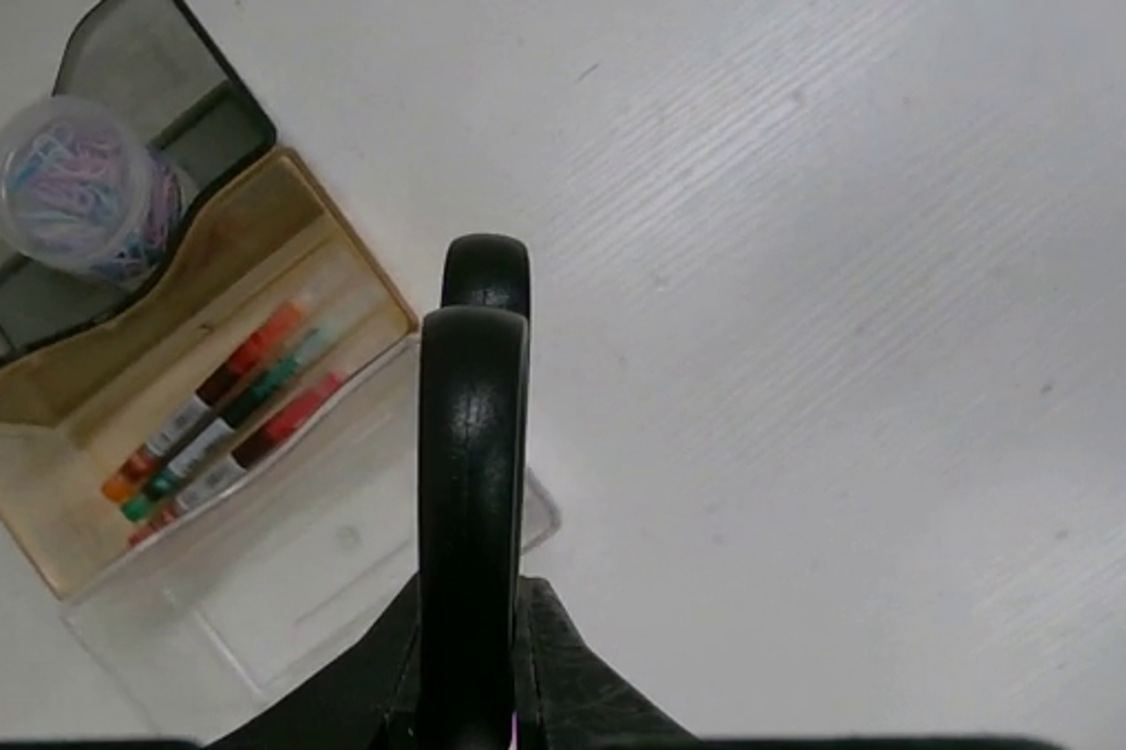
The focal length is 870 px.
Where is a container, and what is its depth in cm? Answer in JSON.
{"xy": [85, 199], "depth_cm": 30.9}
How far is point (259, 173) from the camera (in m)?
0.293
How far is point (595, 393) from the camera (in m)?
0.347
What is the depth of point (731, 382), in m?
0.341
